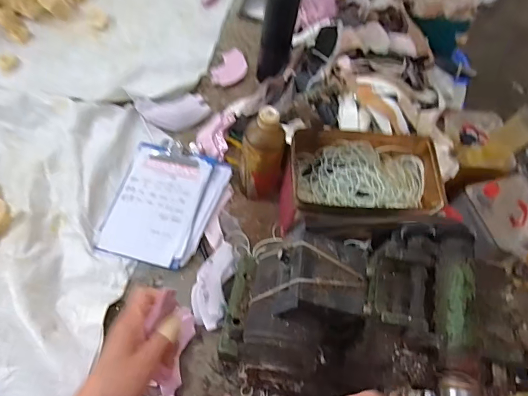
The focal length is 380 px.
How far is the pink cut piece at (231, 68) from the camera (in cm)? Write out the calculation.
Endpoints: (232, 48), (232, 86)
Physical size ≈ 8.2 cm
Size in the image = 86 - 48 = 38 px
Depth = focal length × physical size / size in the image = 380 × 8.2 / 38 = 82.0 cm
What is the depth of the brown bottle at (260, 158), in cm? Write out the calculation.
Endpoints: (267, 105), (258, 199)
Physical size ≈ 15.6 cm
Size in the image = √((267 - 258)² + (199 - 105)²) = 94 px
Depth = focal length × physical size / size in the image = 380 × 15.6 / 94 = 63.1 cm
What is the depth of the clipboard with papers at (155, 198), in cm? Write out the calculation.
Endpoints: (192, 154), (140, 262)
Physical size ≈ 20.9 cm
Size in the image = √((192 - 140)² + (262 - 154)²) = 120 px
Depth = focal length × physical size / size in the image = 380 × 20.9 / 120 = 66.2 cm
